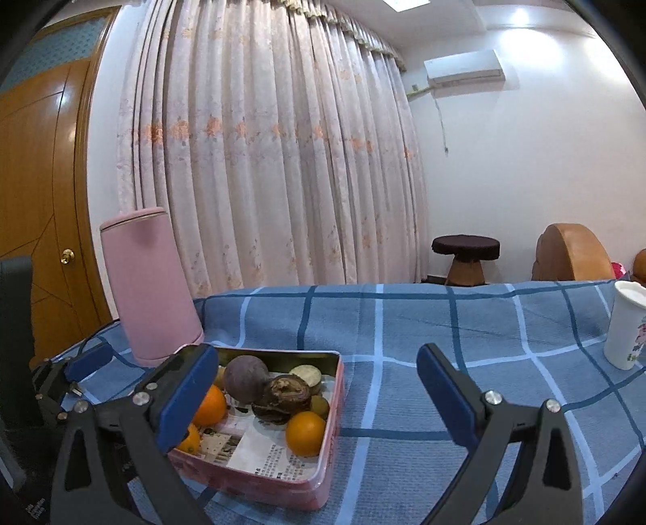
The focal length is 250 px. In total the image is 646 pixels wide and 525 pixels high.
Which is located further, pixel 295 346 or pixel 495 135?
pixel 495 135

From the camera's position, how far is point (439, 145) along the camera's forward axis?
2.014 metres

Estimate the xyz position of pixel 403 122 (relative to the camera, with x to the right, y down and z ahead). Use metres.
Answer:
(0.836, -1.463, 1.919)

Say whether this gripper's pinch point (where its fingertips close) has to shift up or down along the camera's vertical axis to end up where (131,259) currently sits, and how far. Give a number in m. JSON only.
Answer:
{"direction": "up", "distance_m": 0.060}

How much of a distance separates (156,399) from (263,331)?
0.298 meters

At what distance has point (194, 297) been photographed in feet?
3.183

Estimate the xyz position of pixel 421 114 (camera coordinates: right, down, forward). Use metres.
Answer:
(1.103, -1.692, 1.994)

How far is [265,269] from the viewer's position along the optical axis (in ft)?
4.085

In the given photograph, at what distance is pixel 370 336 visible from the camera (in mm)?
315

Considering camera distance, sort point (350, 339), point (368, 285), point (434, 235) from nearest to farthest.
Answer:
point (350, 339) → point (368, 285) → point (434, 235)

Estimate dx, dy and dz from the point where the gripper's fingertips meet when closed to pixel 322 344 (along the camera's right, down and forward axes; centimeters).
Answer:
(0.7, 5.2, 18.4)

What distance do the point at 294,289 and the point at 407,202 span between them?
1.987 metres

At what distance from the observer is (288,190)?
124.3cm

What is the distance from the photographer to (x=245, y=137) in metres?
1.015

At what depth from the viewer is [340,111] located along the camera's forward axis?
1.382 metres

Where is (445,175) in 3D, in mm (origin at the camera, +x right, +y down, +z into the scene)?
(1305, -1016, 2102)

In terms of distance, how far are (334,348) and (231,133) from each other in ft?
3.638

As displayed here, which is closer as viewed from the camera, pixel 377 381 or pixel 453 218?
pixel 377 381

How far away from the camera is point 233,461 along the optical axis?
0.157m

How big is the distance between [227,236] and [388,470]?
1.031m

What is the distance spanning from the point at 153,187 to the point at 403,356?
0.966 m

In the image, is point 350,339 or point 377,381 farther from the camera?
point 350,339

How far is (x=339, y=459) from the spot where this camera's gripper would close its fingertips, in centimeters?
11.9

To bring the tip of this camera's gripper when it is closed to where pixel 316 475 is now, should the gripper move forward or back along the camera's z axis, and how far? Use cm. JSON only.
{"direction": "back", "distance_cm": 1.9}

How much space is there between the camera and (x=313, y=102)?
117.1 centimetres

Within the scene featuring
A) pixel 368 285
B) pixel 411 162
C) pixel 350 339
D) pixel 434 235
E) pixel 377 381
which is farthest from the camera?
pixel 434 235

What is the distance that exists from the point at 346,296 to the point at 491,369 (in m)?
0.227
